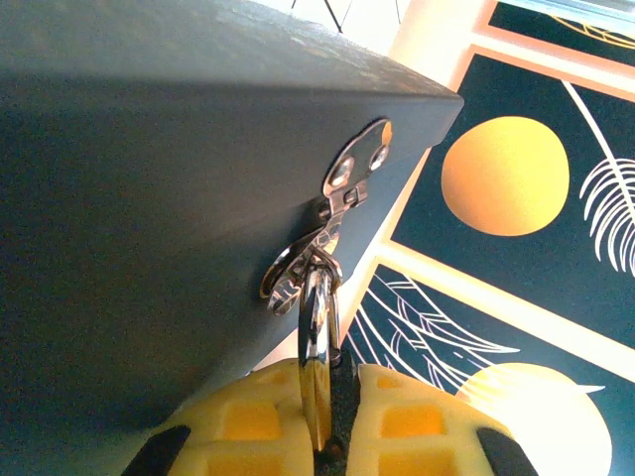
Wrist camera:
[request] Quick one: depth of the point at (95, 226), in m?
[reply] Estimated at 0.036 metres.
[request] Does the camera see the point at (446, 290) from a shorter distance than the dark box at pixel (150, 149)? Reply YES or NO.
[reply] NO
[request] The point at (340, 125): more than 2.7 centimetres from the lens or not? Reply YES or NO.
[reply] YES
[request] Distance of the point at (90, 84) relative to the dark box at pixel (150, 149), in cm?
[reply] My estimate is 0.7 centimetres.
